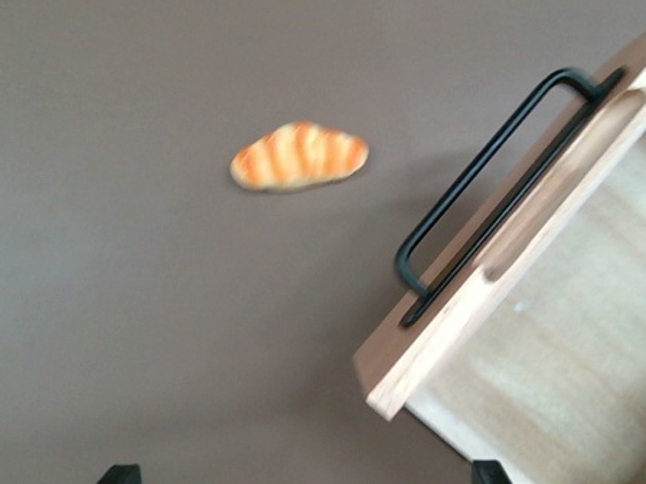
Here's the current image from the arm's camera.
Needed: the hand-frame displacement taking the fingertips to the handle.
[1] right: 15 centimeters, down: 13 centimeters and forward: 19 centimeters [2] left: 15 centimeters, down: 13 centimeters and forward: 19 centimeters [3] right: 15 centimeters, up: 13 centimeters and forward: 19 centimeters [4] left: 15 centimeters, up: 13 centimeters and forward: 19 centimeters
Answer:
[3] right: 15 centimeters, up: 13 centimeters and forward: 19 centimeters
